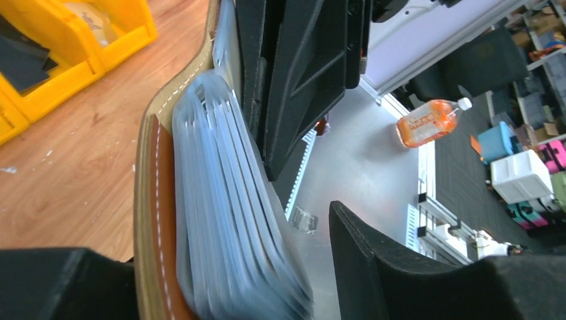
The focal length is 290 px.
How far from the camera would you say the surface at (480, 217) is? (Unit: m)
Around 3.04 meters.
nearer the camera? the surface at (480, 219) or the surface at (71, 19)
The surface at (71, 19).
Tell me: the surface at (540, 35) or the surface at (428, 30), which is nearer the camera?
The surface at (428, 30).
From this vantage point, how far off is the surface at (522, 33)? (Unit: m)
Around 4.68 meters.
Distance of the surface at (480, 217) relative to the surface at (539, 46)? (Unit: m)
Around 3.28 meters.
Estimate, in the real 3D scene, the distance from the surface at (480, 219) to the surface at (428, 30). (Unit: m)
Around 2.97 meters.
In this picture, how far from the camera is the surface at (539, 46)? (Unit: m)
Around 4.39 meters.
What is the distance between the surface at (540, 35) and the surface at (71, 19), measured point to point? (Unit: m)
Around 6.25 meters.
